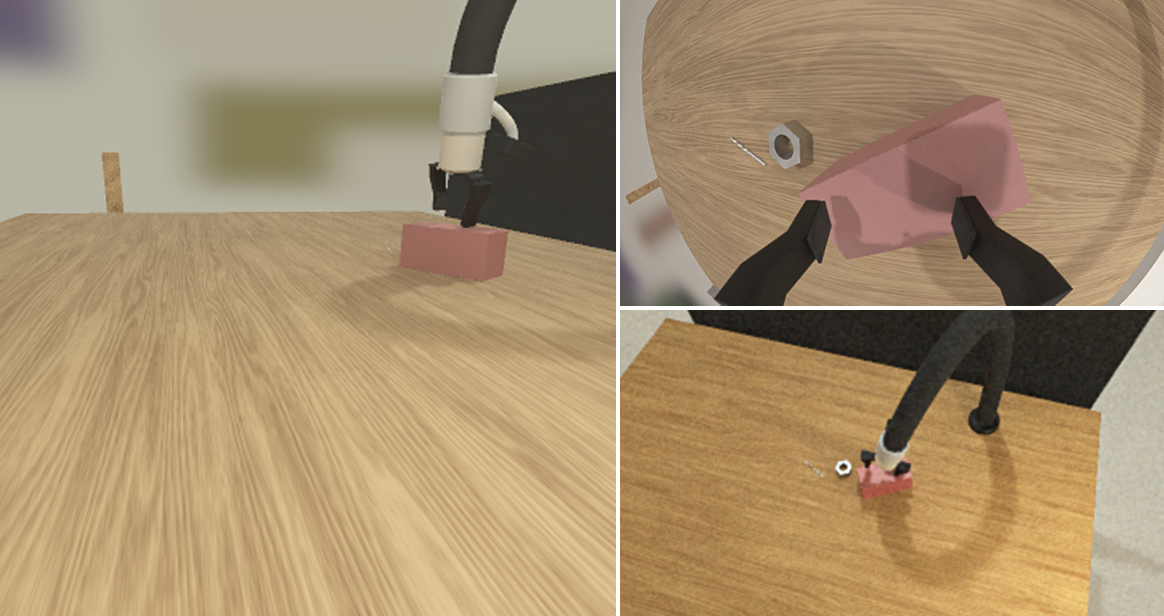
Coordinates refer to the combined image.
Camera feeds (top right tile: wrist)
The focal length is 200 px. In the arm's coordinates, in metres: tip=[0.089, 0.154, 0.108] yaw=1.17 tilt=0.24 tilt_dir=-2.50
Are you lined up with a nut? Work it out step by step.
Nut: pixel (783, 147)
Where the gripper would land: (895, 200)
Gap right in the image ≈ -0.123 m
Gap up in the image ≈ 0.011 m
Image right, in the arm's axes = (cos(yaw), sin(yaw)) = (cos(1.17), sin(1.17)) = (0.390, 0.921)
Image up, in the arm's axes = (-sin(yaw), cos(yaw)) = (-0.921, 0.390)
Move = gap right × image right + gap up × image up = -0.123 × (0.390, 0.921) + 0.011 × (-0.921, 0.390) = (-0.058, -0.109) m
Target = tip + move = (0.089, 0.154) + (-0.058, -0.109) = (0.031, 0.045) m
Length of the move = √((-0.058)² + (-0.109)²) = 0.123 m
Lined up (within 0.02 m)? 0.123 ≥ 0.02, so no
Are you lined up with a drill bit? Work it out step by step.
Drill bit: pixel (749, 152)
Where the gripper would land: (895, 200)
Gap right in the image ≈ -0.187 m
Gap up in the image ≈ 0.001 m
Image right, in the arm's axes = (cos(yaw), sin(yaw)) = (cos(1.17), sin(1.17)) = (0.390, 0.921)
Image up, in the arm's axes = (-sin(yaw), cos(yaw)) = (-0.921, 0.390)
Move = gap right × image right + gap up × image up = -0.187 × (0.390, 0.921) + 0.001 × (-0.921, 0.390) = (-0.074, -0.172) m
Target = tip + move = (0.089, 0.154) + (-0.074, -0.172) = (0.015, -0.018) m
Length of the move = √((-0.074)² + (-0.172)²) = 0.187 m
Lined up (within 0.02 m)? 0.187 ≥ 0.02, so no
